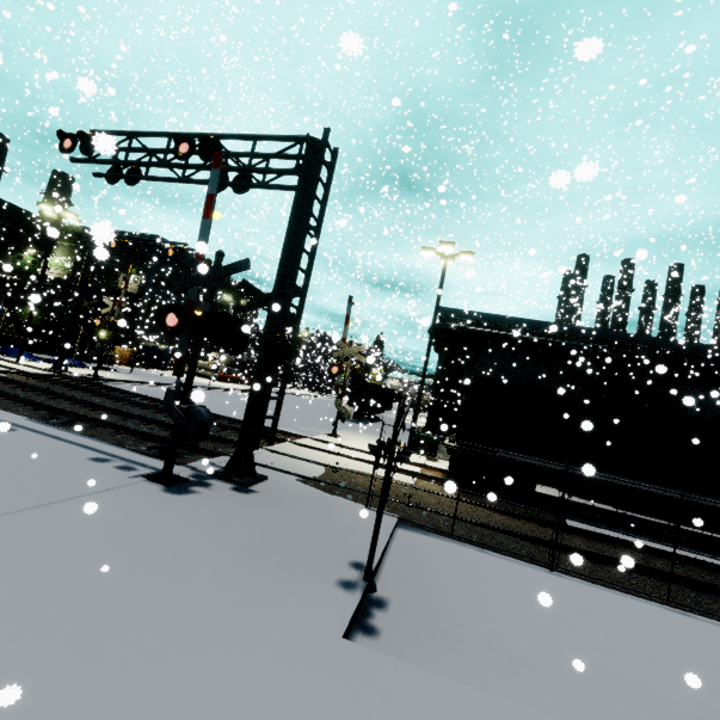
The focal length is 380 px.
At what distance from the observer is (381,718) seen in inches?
134

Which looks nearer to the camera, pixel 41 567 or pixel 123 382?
pixel 41 567

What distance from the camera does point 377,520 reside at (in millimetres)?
5795

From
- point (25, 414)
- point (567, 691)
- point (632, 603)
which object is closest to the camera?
point (567, 691)

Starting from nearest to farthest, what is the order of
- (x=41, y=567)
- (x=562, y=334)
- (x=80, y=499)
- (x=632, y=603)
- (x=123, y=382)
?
(x=41, y=567)
(x=80, y=499)
(x=632, y=603)
(x=123, y=382)
(x=562, y=334)

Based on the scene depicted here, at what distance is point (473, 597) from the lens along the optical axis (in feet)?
21.1

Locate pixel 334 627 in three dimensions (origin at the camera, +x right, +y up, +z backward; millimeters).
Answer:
(-297, -3115, -4494)

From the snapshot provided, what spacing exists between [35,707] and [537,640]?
599 centimetres

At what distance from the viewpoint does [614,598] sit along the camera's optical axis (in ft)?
24.5

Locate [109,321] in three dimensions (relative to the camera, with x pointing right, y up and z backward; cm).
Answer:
(-1583, 242, -2378)

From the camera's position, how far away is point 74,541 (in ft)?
16.6

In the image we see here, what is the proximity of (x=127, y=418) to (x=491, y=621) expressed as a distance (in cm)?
1371

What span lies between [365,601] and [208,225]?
8.19 metres

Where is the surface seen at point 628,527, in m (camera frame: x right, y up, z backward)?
(8.69, -5.41, -12.61)

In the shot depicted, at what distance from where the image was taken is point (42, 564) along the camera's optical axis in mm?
4464

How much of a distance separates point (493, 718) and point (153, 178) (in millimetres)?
14201

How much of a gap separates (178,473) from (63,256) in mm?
52044

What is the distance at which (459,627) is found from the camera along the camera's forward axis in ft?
18.7

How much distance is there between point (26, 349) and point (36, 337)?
251cm

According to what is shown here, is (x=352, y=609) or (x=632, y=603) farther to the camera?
(x=632, y=603)

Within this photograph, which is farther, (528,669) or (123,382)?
(123,382)

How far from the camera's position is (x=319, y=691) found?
11.5 feet

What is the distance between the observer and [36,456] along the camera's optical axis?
8.33 meters
